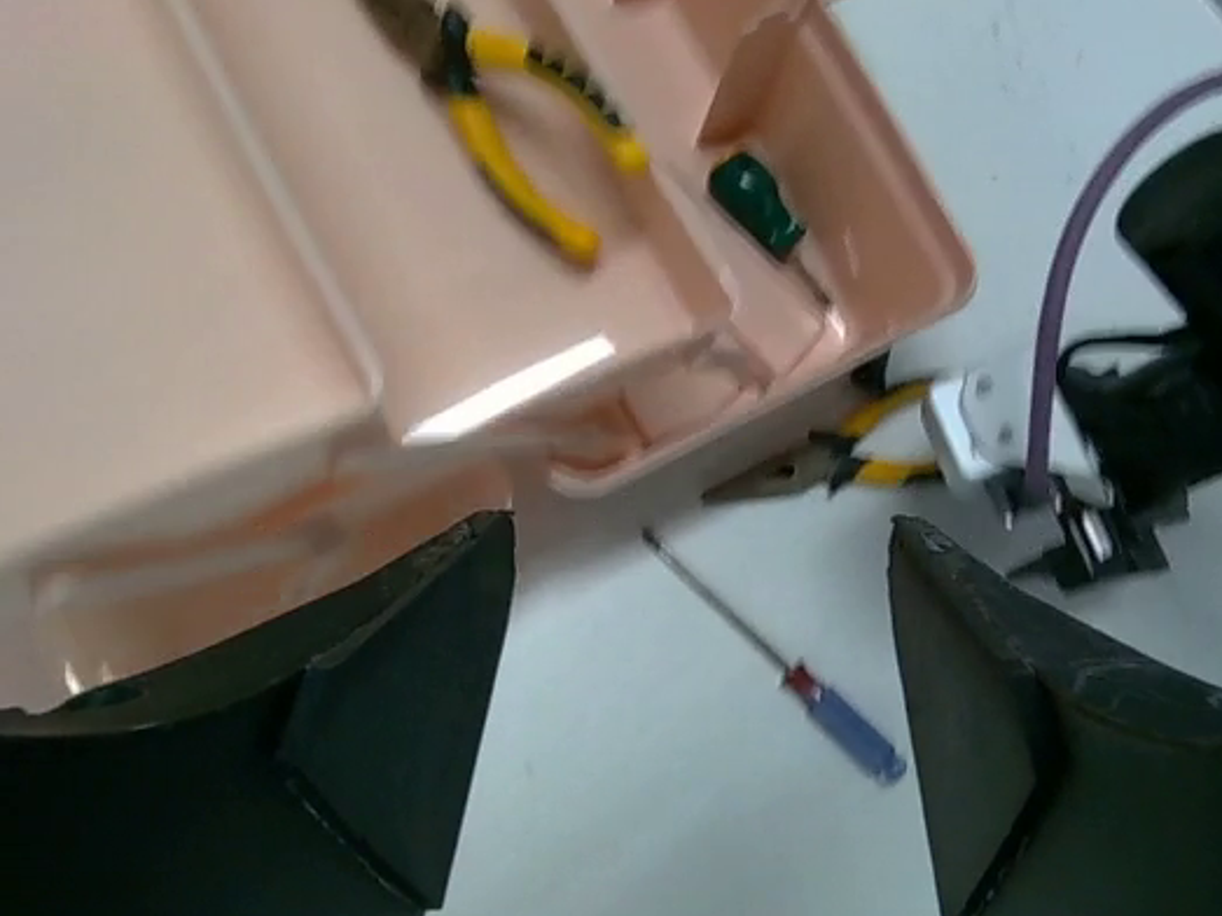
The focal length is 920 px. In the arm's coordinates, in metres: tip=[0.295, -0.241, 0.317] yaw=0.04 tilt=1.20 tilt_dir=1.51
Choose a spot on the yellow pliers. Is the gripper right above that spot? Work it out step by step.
Yellow pliers: pixel (433, 36)
Going straight down, the gripper lands at: (560, 650)
Offset right in the image ~ -0.070 m
Offset up in the image ~ 0.210 m
Image right, in the arm's axes = (cos(yaw), sin(yaw)) = (cos(0.04), sin(0.04)) = (0.999, 0.040)
Image up, in the arm's axes = (-sin(yaw), cos(yaw)) = (-0.040, 0.999)
Move = offset right * image right + offset up * image up = -0.070 * (0.999, 0.040) + 0.210 * (-0.040, 0.999) = (-0.078, 0.207) m
Target = tip + move = (0.295, -0.241) + (-0.078, 0.207) = (0.217, -0.034) m
Length of the move = sqrt((-0.078)**2 + 0.207**2) = 0.221 m
Lined up (within 0.02 m)? 0.221 >= 0.02, so no
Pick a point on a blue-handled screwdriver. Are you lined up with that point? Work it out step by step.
Blue-handled screwdriver: pixel (844, 725)
Going straight down, the gripper lands at: (560, 650)
Offset right in the image ~ 0.138 m
Offset up in the image ~ -0.034 m
Image right, in the arm's axes = (cos(yaw), sin(yaw)) = (cos(0.04), sin(0.04)) = (0.999, 0.040)
Image up, in the arm's axes = (-sin(yaw), cos(yaw)) = (-0.040, 0.999)
Move = offset right * image right + offset up * image up = 0.138 * (0.999, 0.040) + (-0.034) * (-0.040, 0.999) = (0.139, -0.028) m
Target = tip + move = (0.295, -0.241) + (0.139, -0.028) = (0.434, -0.269) m
Length of the move = sqrt(0.139**2 + (-0.028)**2) = 0.142 m
Lined up (within 0.02 m)? 0.142 >= 0.02, so no
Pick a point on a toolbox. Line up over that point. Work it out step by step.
Toolbox: pixel (293, 347)
Going straight down, the gripper lands at: (560, 650)
Offset right in the image ~ -0.089 m
Offset up in the image ~ 0.067 m
Image right, in the arm's axes = (cos(yaw), sin(yaw)) = (cos(0.04), sin(0.04)) = (0.999, 0.040)
Image up, in the arm's axes = (-sin(yaw), cos(yaw)) = (-0.040, 0.999)
Move = offset right * image right + offset up * image up = -0.089 * (0.999, 0.040) + 0.067 * (-0.040, 0.999) = (-0.092, 0.063) m
Target = tip + move = (0.295, -0.241) + (-0.092, 0.063) = (0.203, -0.178) m
Length of the move = sqrt((-0.092)**2 + 0.063**2) = 0.112 m
Already lined up (within 0.02 m)? 0.112 >= 0.02, so no
